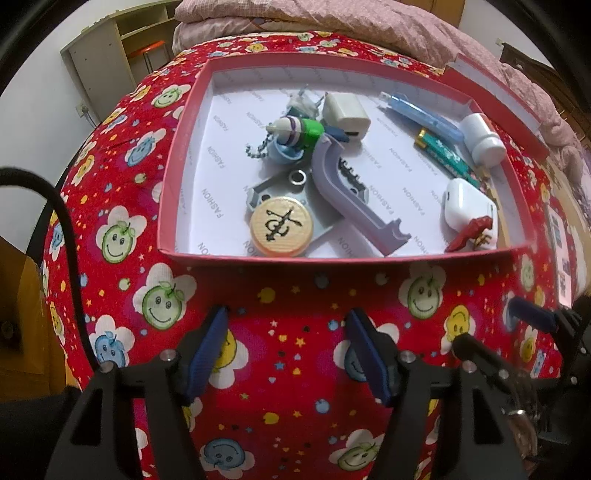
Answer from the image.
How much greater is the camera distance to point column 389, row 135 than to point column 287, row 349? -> approximately 0.035 meters
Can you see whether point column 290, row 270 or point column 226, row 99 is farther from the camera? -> point column 226, row 99
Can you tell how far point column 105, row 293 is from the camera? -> approximately 0.112 meters
